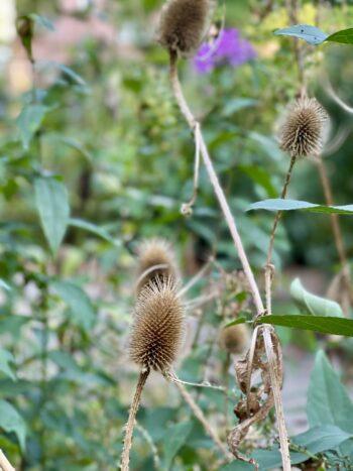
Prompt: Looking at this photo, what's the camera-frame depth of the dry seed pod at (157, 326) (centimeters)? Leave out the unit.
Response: 80.5

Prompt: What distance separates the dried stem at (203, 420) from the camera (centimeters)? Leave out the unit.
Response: 91.5

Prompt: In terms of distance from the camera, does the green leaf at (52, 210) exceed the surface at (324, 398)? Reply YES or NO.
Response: YES.

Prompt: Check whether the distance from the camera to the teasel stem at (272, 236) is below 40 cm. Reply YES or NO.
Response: NO.

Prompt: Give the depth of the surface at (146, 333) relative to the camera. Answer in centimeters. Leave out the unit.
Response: 80.2

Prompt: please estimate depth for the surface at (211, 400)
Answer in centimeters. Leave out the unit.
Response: 122.0

